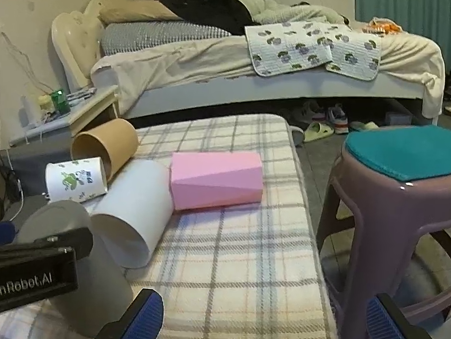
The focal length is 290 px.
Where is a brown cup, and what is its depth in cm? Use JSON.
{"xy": [114, 142], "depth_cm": 38.3}
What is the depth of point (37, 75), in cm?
102.0
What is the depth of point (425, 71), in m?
1.303
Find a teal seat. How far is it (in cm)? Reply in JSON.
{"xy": [411, 153], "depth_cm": 49.2}
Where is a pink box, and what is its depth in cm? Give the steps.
Pixel: (203, 179)
Edges: (170, 181), (262, 180)
Span in pixels = sqrt((262 - 170)**2 + (181 - 180)**2) = 92 px
Actual span ~ 9.5 cm
Depth = focal length * actual span / span in pixels = 290 * 9.5 / 92 = 29.9 cm
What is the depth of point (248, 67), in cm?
132.9
